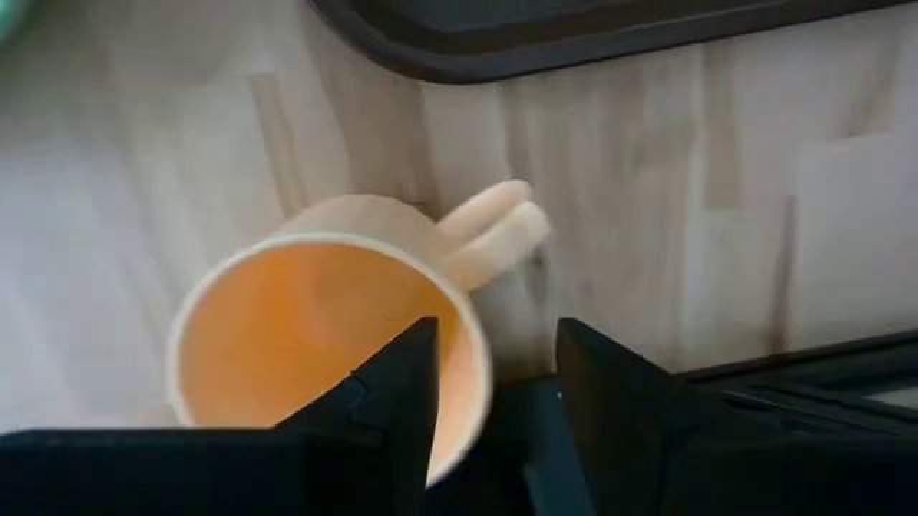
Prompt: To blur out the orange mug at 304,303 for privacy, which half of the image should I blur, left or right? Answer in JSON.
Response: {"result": "left"}

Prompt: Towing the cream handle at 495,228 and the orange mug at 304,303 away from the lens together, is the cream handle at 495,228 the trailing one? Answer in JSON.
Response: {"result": "yes"}

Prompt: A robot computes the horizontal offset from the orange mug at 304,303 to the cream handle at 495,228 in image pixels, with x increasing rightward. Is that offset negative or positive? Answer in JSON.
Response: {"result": "positive"}

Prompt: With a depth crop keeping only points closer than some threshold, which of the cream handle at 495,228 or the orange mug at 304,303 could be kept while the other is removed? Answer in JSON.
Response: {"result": "the cream handle"}

